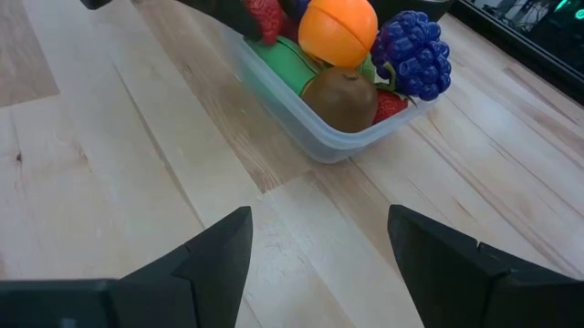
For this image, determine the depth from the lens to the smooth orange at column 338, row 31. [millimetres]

Looks like 188 millimetres.

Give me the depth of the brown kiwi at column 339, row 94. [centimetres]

The brown kiwi at column 339, row 94 sits about 18.5 centimetres away.

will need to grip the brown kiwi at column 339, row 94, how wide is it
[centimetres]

4.6 centimetres or so.

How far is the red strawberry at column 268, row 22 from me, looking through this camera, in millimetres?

About 211 millimetres.

